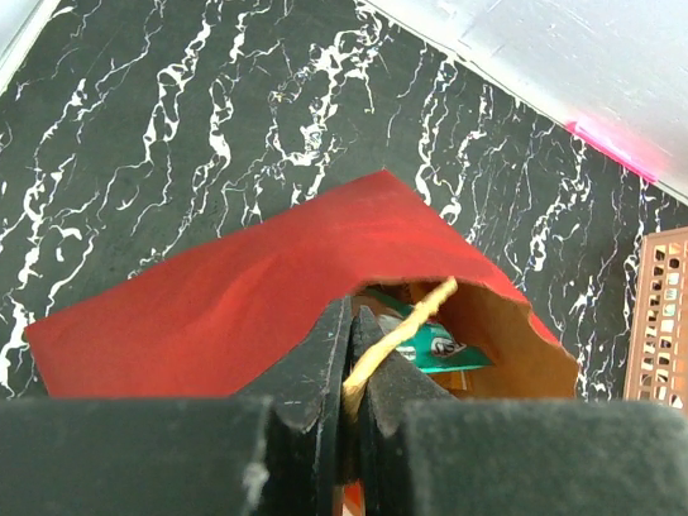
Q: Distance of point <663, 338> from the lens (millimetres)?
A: 595 millimetres
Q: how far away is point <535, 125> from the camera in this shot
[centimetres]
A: 62.2 centimetres
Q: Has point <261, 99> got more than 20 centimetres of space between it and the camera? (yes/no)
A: Yes
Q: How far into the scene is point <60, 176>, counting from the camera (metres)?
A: 0.423 metres
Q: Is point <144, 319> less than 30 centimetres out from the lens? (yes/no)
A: No
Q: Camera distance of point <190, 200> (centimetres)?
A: 45.8 centimetres
